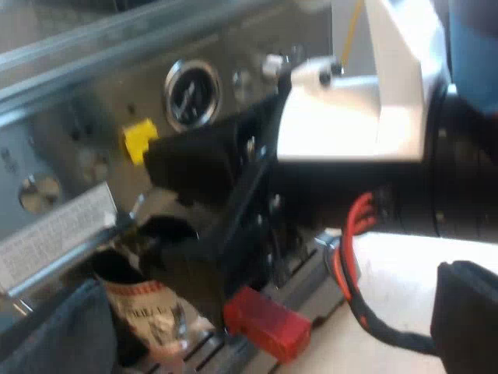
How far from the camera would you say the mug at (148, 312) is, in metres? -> Roughly 0.350m from the viewpoint.
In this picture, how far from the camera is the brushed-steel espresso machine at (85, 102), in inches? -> It's 9.0in away.
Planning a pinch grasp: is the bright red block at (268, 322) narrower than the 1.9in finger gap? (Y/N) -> Y
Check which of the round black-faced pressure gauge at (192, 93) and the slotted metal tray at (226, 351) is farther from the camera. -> The slotted metal tray.
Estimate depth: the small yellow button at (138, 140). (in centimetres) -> The camera is 25.8cm from the small yellow button at (138, 140).
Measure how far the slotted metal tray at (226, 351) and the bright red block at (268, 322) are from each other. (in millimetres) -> About 167mm apart.
